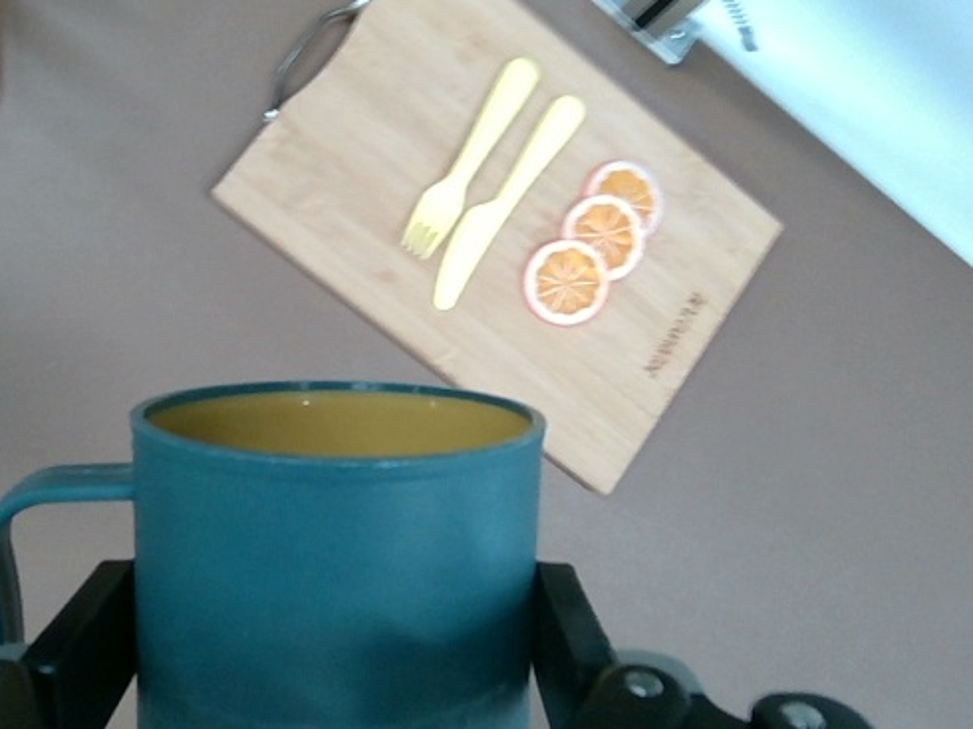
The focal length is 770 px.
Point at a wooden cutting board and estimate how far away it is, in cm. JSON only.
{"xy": [330, 177], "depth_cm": 49.7}
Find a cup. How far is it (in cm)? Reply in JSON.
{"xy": [334, 531], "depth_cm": 11.2}
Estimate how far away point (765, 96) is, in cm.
58.0
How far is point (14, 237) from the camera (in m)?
0.475
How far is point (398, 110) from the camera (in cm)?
50.9
